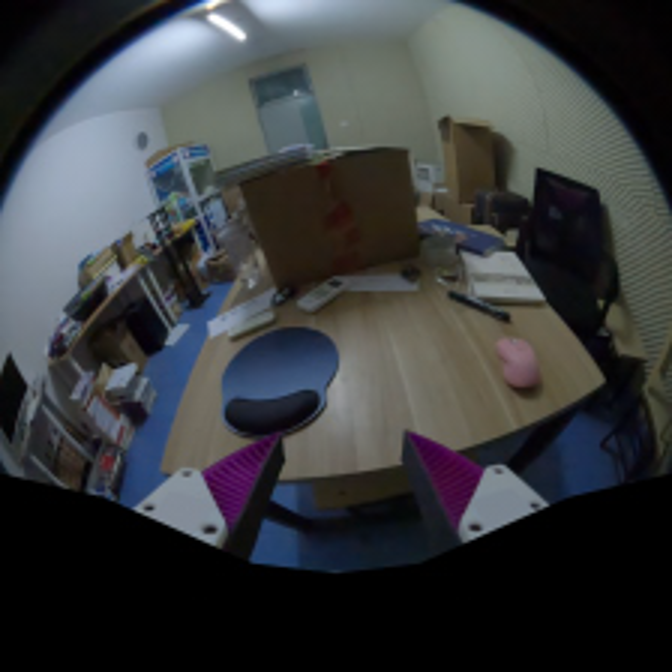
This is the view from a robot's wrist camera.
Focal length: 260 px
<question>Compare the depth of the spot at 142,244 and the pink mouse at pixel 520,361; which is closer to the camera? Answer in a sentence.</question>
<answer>Of the pink mouse at pixel 520,361 and the spot at 142,244, the one nearer the lens is the pink mouse at pixel 520,361.</answer>
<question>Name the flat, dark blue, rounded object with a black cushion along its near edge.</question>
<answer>It is a mouse pad with a wrist rest.</answer>
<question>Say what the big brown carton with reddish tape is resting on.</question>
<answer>The wooden desk</answer>
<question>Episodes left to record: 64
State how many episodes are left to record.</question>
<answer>64 episodes</answer>
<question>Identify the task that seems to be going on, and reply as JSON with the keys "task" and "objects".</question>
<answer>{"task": "moving the computer mouse onto the mouse pad", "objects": ["computer mouse", "mouse pad"]}</answer>
